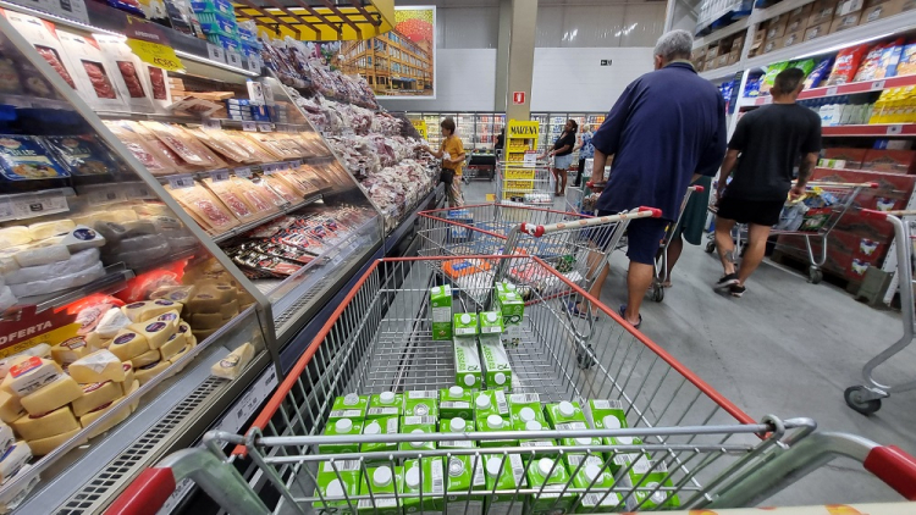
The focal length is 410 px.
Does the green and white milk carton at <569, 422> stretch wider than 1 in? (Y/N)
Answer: Y
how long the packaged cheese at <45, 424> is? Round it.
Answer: close to 4 in
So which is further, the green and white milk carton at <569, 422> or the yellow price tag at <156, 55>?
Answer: It would be the yellow price tag.
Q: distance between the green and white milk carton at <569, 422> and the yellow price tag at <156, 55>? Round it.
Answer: Roughly 52 in.
